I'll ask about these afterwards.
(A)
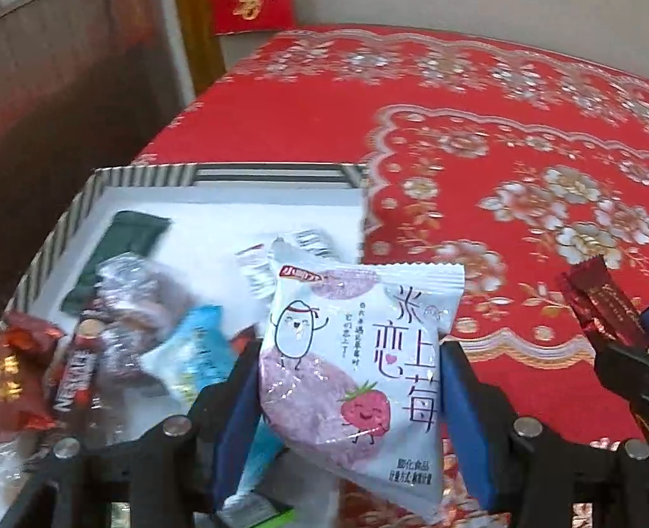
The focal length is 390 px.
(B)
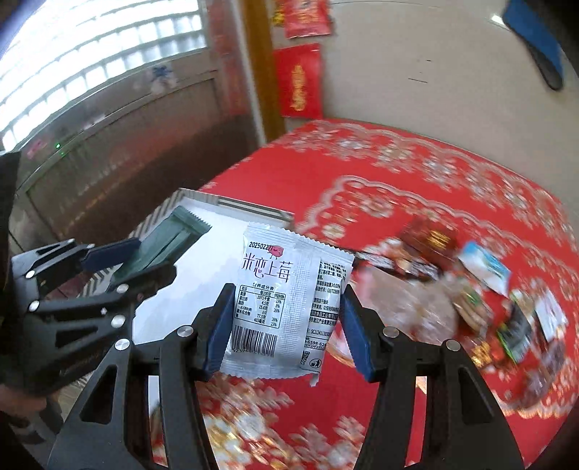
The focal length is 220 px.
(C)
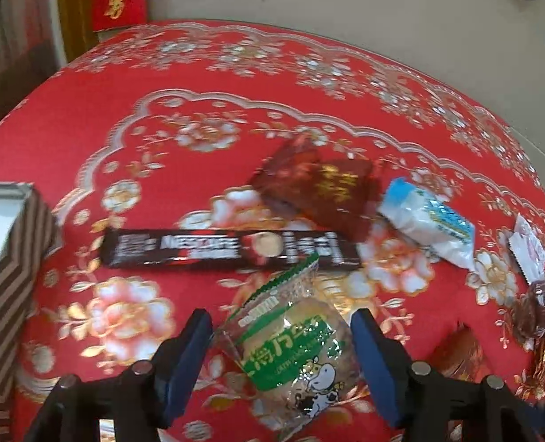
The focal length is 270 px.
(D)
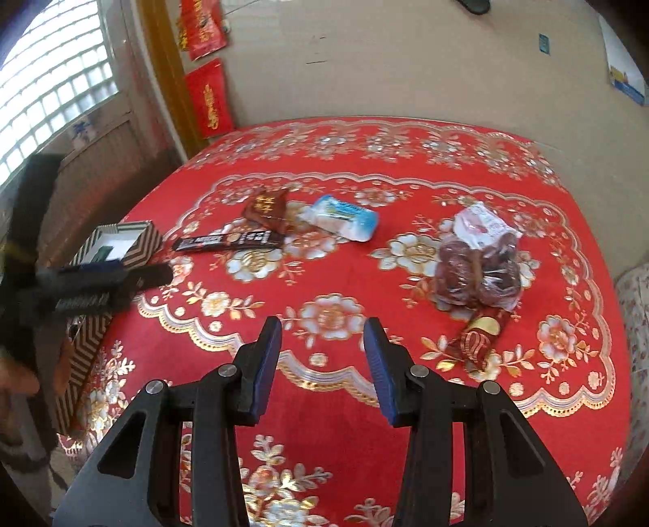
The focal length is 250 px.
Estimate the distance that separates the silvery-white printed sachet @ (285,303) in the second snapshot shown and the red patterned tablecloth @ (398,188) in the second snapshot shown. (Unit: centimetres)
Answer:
Approximately 31.4 centimeters.
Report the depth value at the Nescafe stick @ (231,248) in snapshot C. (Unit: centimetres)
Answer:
Somewhere near 13.7 centimeters.
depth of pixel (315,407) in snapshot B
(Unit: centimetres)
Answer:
Somewhere near 14.7 centimeters.
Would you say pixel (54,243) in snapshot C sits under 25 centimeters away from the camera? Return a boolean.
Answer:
true
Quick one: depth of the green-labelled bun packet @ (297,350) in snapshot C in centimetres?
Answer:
Around 9.3 centimeters.
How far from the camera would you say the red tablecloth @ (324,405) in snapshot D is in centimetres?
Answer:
14.8 centimeters or so.
